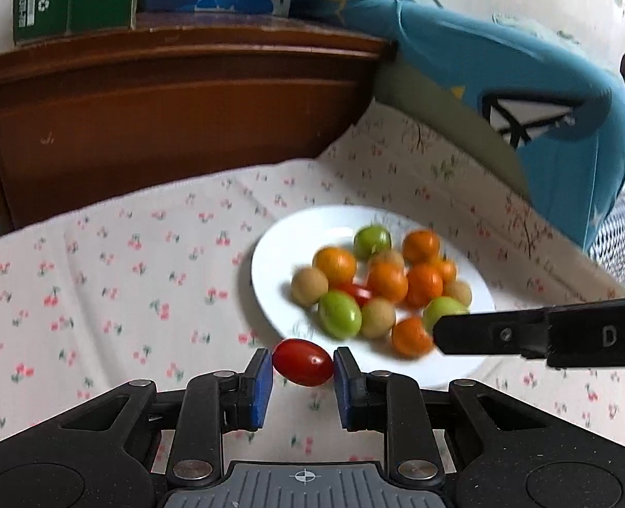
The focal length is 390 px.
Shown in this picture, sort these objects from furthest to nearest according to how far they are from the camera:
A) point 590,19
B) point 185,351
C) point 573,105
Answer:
point 590,19 > point 573,105 > point 185,351

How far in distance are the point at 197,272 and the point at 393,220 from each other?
0.198 metres

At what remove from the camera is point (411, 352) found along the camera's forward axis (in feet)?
0.801

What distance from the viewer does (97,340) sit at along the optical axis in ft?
0.733

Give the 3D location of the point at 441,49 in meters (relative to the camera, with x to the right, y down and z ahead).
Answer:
(0.142, -0.226, 0.364)

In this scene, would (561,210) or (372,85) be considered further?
(372,85)

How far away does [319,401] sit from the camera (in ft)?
0.732

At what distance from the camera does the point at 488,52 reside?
318 mm

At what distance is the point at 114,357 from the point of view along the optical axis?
21.7 cm

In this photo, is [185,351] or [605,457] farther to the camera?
[185,351]

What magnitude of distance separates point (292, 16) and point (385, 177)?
0.326m

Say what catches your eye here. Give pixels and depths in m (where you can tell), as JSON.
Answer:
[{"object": "dark wooden headboard", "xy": [172, 115], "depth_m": 0.358}, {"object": "white plate", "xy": [275, 244], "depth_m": 0.315}, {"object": "red cherry tomato", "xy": [303, 369], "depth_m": 0.137}, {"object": "blue cushion", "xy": [537, 95], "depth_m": 0.288}, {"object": "tablecloth", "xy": [48, 280], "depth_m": 0.250}, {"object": "green fruit", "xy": [446, 309]}]

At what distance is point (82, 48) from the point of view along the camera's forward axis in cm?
25.4

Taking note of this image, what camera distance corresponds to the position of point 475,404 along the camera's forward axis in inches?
3.18

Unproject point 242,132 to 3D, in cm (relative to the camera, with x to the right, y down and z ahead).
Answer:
(-7.9, -13.7, 41.4)

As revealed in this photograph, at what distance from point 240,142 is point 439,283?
0.886ft

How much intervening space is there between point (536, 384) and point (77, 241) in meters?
0.396

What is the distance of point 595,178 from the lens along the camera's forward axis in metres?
0.264
